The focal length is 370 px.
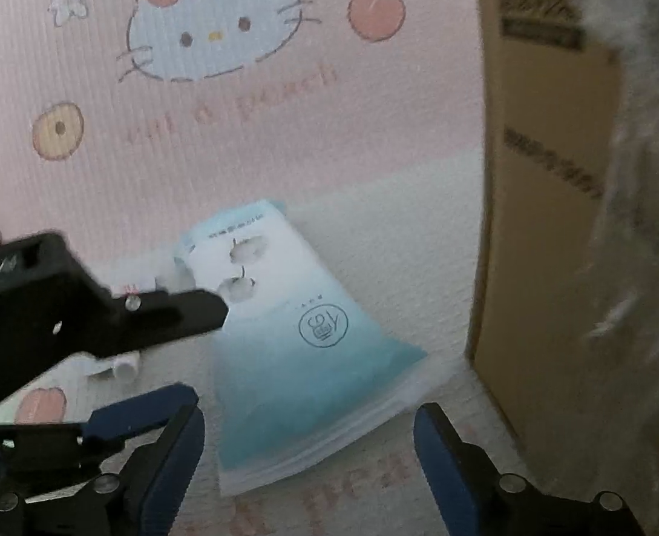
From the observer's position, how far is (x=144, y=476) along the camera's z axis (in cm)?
7.1

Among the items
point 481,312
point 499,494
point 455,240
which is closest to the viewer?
point 499,494

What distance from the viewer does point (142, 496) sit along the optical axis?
6.5cm

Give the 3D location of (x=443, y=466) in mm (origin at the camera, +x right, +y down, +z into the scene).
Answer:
(32, 53, 88)

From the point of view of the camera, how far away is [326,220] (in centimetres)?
36.3

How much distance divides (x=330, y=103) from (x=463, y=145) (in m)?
0.19

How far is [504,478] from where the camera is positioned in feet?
0.24

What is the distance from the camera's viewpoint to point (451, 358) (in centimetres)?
21.6

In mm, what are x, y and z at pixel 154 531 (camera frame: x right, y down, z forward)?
(-39, 59, 62)

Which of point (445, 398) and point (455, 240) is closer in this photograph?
point (445, 398)

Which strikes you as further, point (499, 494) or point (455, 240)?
point (455, 240)

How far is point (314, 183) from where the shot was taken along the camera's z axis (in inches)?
16.41

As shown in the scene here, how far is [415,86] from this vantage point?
1.301 ft

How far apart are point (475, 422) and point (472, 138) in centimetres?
39.2

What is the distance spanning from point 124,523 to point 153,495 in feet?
0.04

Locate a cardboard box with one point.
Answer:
(546, 216)

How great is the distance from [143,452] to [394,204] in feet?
1.06

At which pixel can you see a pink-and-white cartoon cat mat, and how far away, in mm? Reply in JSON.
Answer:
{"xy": [244, 155], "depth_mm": 372}

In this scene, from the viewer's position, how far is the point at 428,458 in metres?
0.10
